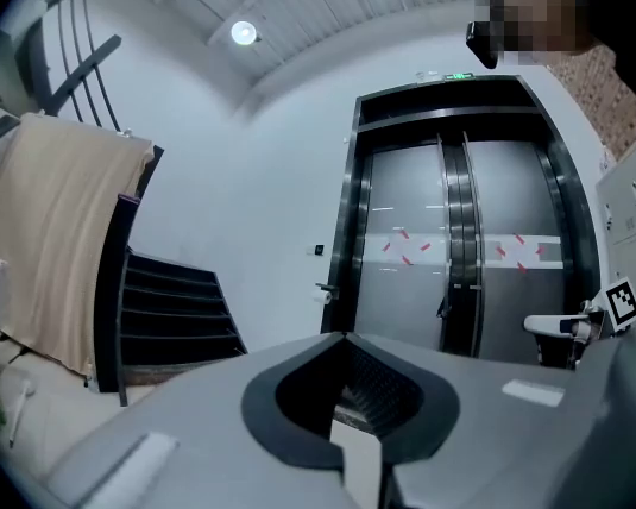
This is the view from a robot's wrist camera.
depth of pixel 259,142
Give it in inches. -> The z-distance from the camera to pixel 259,142 is 112.5 inches.
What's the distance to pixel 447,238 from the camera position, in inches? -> In this image, the depth of pixel 447,238 is roughly 44.4 inches.
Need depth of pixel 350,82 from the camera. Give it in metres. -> From the lens, pixel 350,82 is about 2.024 metres away.
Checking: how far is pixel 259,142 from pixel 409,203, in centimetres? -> Straight-line distance, pixel 259,142 to pixel 409,203: 285.7 centimetres.
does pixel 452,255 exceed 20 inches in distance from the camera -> Yes.
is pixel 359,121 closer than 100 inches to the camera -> Yes.
